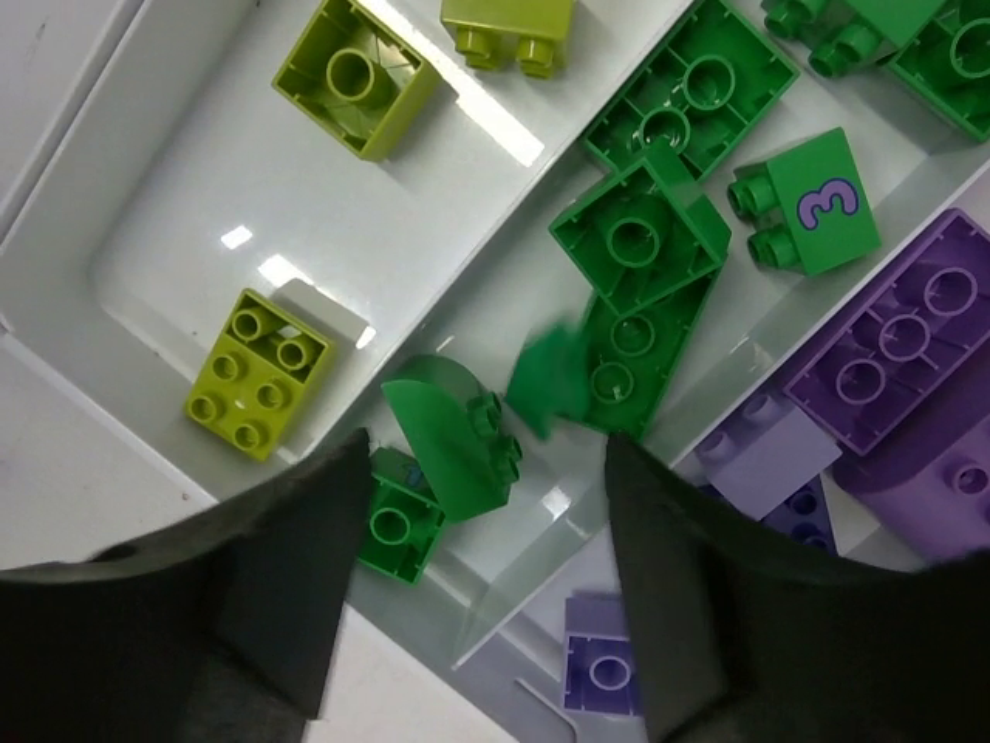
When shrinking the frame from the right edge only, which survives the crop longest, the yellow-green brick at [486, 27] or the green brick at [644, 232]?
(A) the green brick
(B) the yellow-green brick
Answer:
B
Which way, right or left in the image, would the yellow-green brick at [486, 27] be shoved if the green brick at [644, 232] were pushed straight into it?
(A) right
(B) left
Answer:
B
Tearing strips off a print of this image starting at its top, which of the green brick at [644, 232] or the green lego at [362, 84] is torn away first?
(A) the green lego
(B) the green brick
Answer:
A
